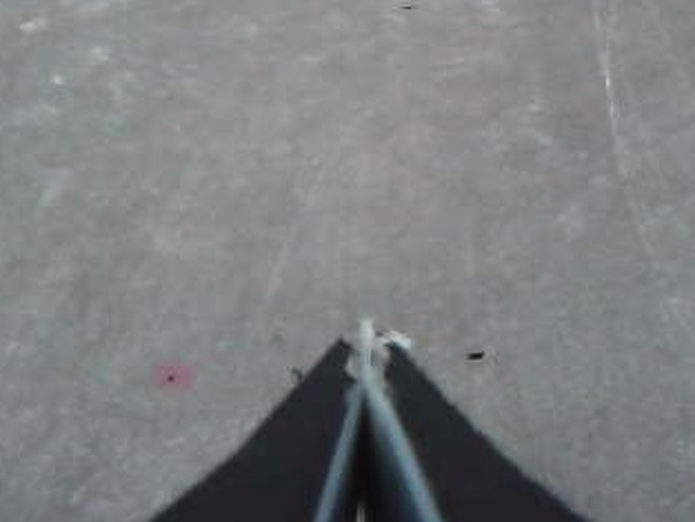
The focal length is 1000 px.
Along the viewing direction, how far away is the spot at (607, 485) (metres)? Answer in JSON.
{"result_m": 0.258}
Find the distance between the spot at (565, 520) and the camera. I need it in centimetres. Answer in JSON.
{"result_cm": 8.8}
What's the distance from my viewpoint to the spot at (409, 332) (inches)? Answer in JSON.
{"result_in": 12.0}
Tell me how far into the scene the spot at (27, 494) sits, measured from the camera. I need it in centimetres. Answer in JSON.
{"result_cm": 26.8}
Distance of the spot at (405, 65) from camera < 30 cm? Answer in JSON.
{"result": false}
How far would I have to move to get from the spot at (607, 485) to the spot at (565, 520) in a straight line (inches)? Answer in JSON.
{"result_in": 7.1}
